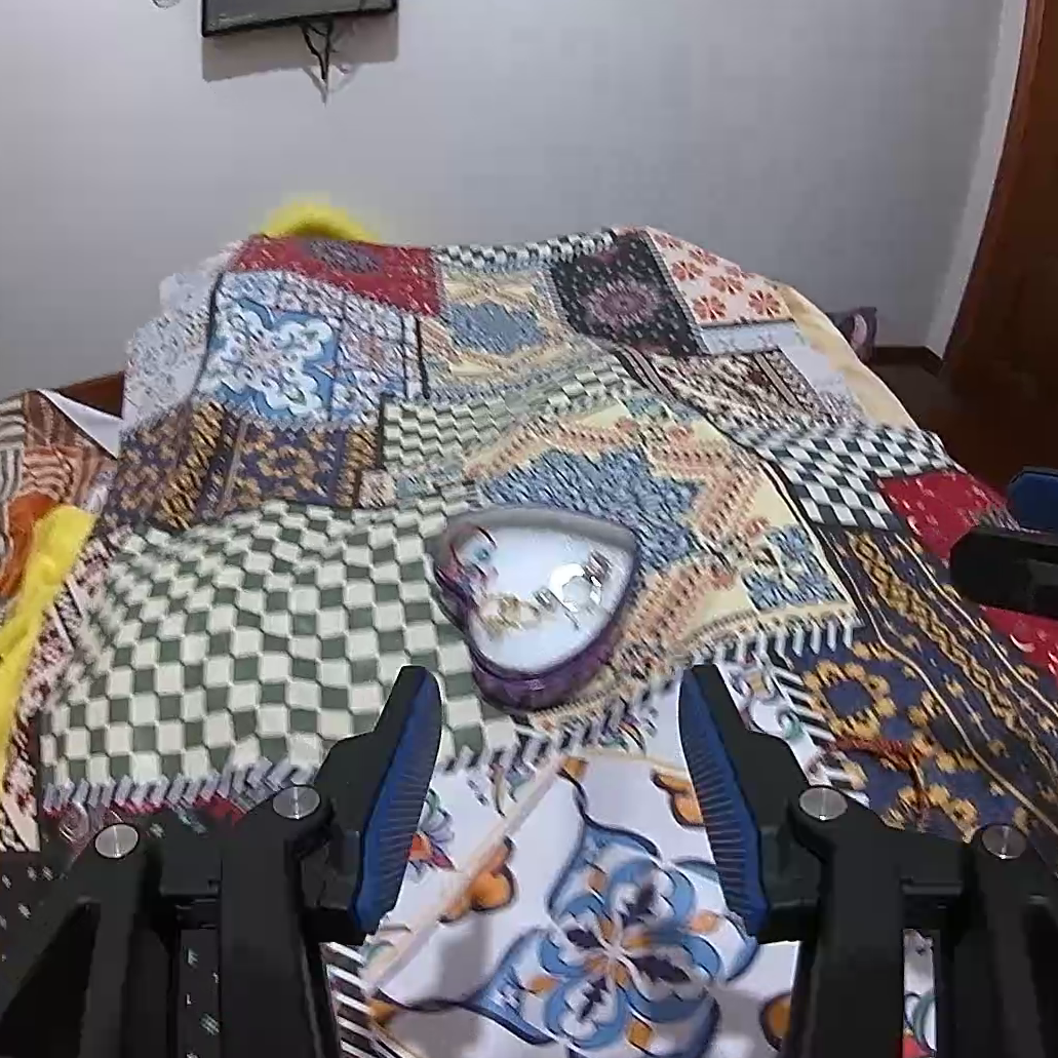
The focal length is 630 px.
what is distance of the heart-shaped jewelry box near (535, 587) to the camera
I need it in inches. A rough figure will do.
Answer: 12 inches
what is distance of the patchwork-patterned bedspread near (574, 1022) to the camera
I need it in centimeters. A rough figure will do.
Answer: 15 centimeters
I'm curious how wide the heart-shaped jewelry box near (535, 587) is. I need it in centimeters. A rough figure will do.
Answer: 9 centimeters
